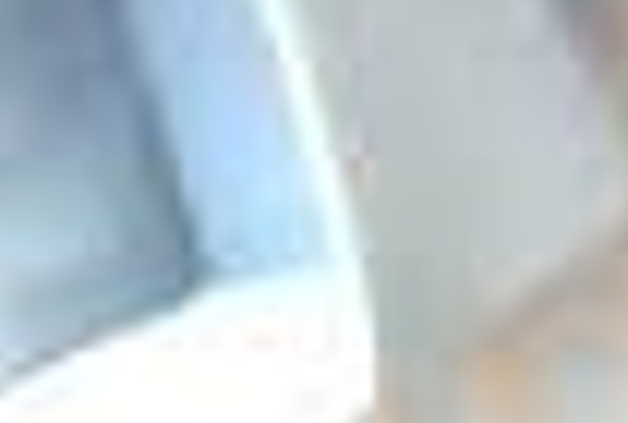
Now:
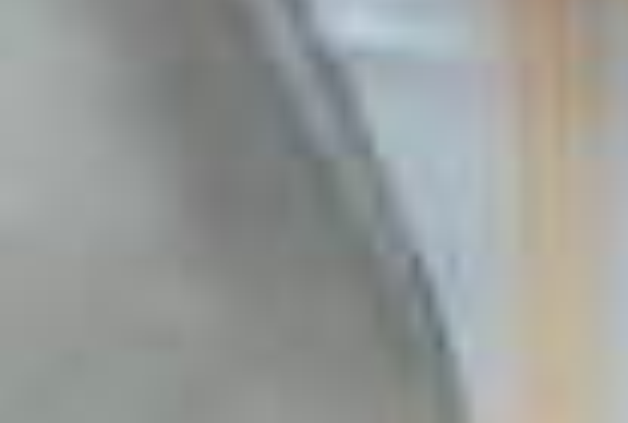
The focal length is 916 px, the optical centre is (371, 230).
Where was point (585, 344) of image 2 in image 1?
out of view
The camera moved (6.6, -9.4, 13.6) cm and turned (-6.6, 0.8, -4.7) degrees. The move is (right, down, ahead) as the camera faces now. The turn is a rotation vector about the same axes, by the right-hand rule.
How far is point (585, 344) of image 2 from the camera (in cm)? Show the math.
In image 1: out of view, so can't triangulate
Estimated depth ≈ 15.0 cm
